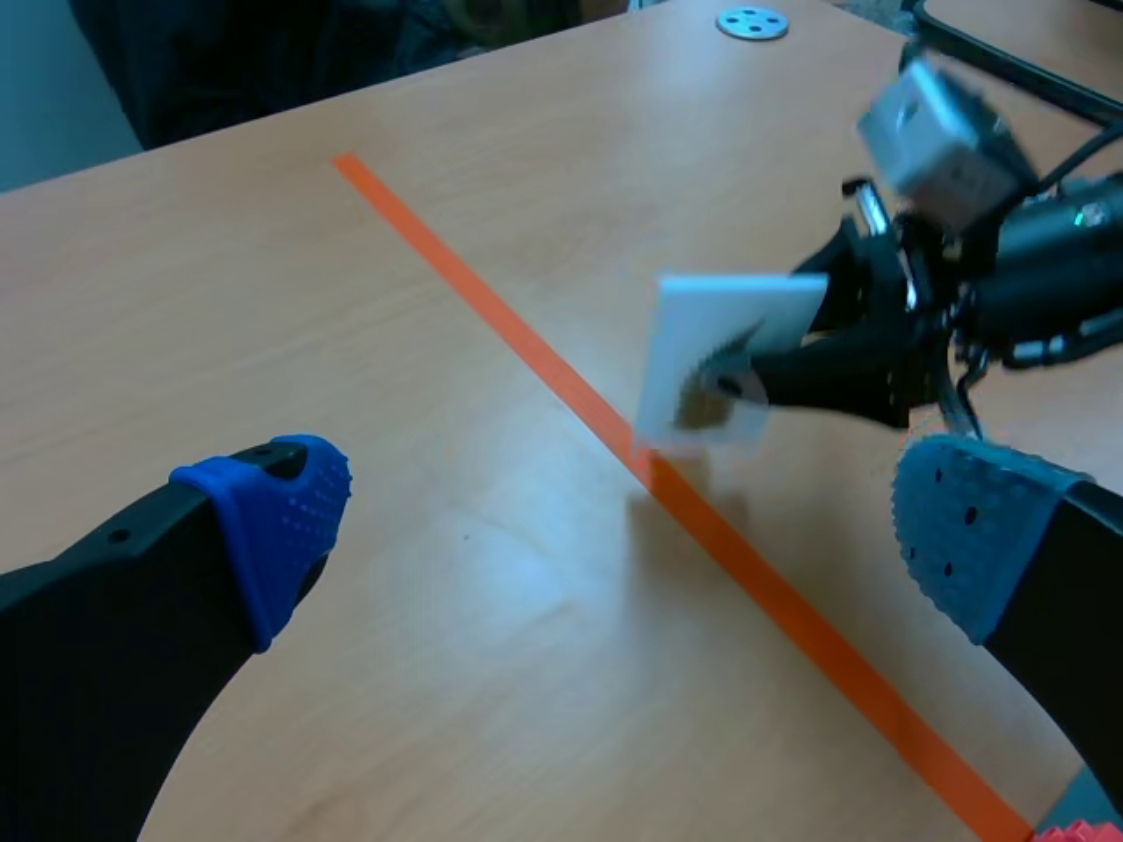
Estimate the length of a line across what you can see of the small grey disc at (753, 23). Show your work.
True size ~ 7.3 cm
Edges: (716, 23), (788, 23)
Apparent size = 788 - 716 = 72 px
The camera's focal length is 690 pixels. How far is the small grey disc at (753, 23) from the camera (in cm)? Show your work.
Distance from the camera = focal length * true size / apparent size = 690 * 7.3 / 72 = 70.0 cm
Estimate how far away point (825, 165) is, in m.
0.539
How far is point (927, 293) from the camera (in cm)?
24.4
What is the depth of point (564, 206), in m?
0.496
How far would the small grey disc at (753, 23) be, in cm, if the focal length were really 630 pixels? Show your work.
Distance from the camera = focal length * true size / apparent size = 630 * 7.3 / 72 = 63.9 cm
